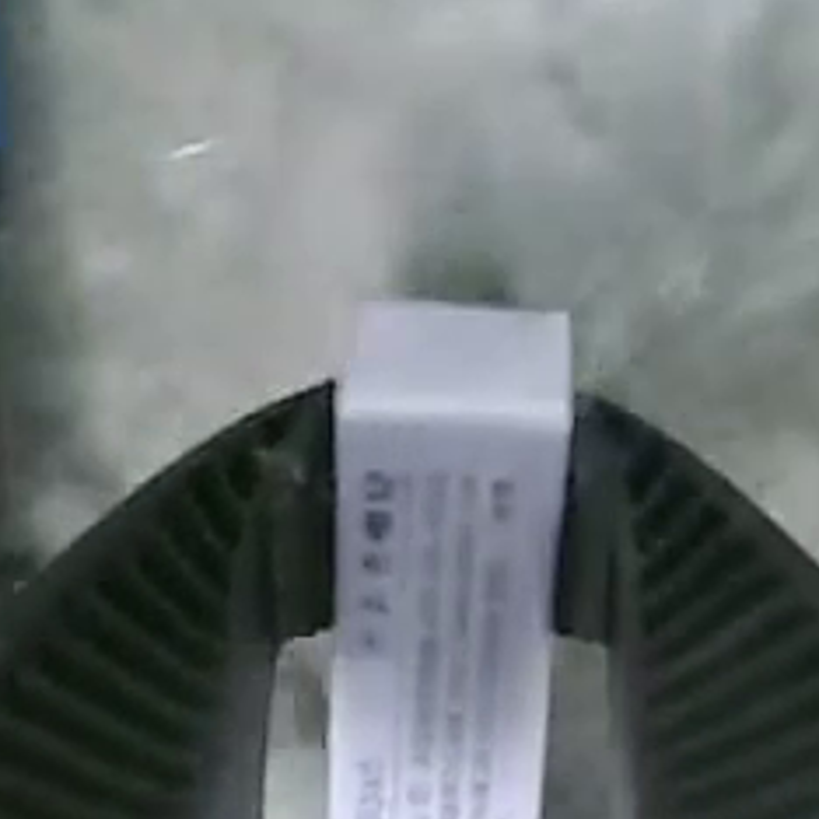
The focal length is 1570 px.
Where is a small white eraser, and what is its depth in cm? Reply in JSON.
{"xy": [439, 698], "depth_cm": 12.3}
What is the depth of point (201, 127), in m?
0.127
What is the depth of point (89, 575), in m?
0.103
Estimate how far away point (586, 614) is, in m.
0.119
